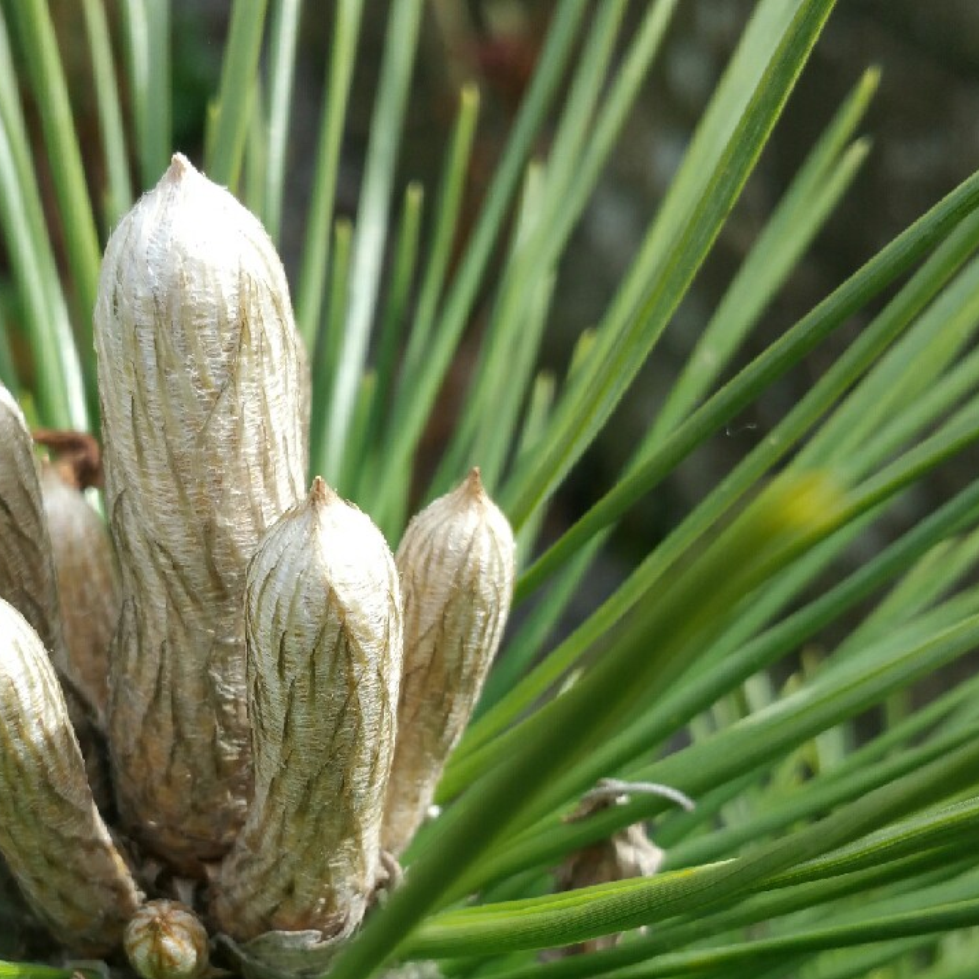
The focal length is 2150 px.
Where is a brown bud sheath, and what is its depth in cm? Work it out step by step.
Pixel: (191, 492)
Edges: (178, 864), (196, 173)
Size in pixels = sqrt((196 - 178)^2 + (864 - 173)^2) = 691 px
Physical size ≈ 3.5 cm
Depth = focal length * physical size / size in pixels = 2150 * 3.5 / 691 = 10.9 cm
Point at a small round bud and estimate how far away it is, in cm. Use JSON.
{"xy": [167, 946], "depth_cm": 11.1}
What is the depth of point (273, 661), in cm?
10.0
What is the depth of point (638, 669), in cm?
7.1
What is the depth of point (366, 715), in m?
0.10
